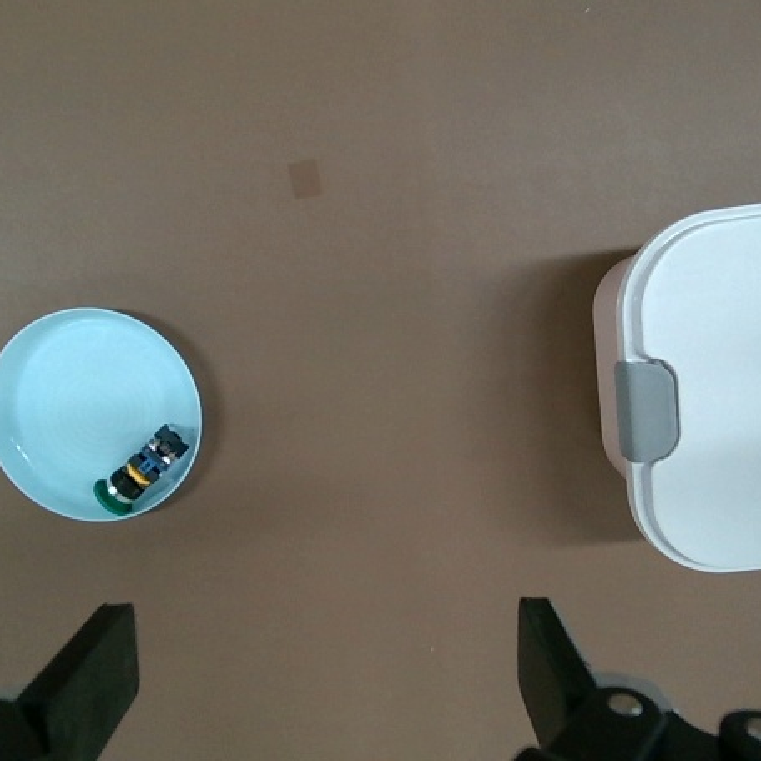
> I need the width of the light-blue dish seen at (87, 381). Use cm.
Approximately 18.5 cm.
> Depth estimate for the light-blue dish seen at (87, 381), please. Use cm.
It's roughly 55.8 cm from the lens.
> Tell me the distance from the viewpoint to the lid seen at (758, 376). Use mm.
Its depth is about 405 mm.
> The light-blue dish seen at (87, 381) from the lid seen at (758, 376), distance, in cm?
~51.4 cm
